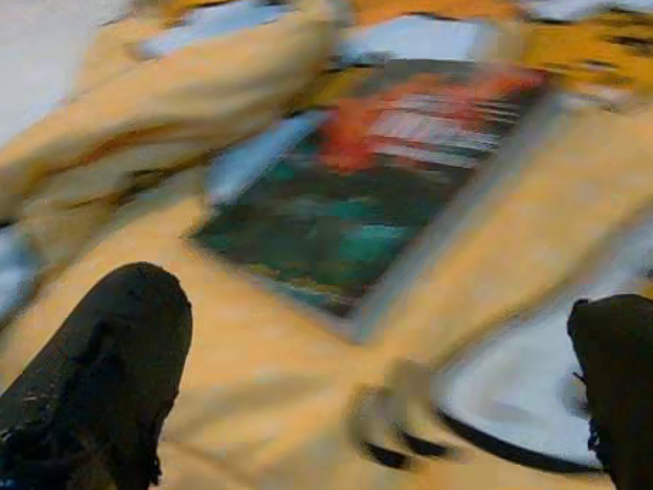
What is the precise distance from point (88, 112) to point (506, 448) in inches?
12.30

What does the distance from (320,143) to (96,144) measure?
13.9cm

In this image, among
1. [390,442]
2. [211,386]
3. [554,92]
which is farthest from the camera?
[554,92]

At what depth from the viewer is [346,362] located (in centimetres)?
24.7

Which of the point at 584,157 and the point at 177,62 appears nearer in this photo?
the point at 584,157

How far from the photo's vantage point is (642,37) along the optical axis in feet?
1.210

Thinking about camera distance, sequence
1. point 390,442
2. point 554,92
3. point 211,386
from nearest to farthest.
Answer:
1. point 390,442
2. point 211,386
3. point 554,92

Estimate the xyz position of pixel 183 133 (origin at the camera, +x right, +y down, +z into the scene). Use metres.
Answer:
(-0.092, -0.071, 0.372)

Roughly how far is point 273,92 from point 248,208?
88 millimetres

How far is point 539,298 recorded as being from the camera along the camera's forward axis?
0.238 m

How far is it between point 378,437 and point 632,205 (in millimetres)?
157

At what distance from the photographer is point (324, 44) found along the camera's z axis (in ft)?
1.339

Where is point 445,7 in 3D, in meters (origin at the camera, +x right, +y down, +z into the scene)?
(0.100, -0.199, 0.484)

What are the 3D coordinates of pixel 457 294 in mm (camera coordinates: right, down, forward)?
(57, 22, 252)

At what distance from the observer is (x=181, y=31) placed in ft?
1.506

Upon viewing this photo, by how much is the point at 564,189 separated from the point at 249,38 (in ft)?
0.762

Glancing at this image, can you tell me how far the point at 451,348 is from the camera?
0.235 meters

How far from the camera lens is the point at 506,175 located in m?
0.299

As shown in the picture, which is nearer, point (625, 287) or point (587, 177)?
point (625, 287)

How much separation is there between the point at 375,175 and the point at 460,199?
5.8cm

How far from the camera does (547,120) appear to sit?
322mm

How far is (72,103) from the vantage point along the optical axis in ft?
1.290
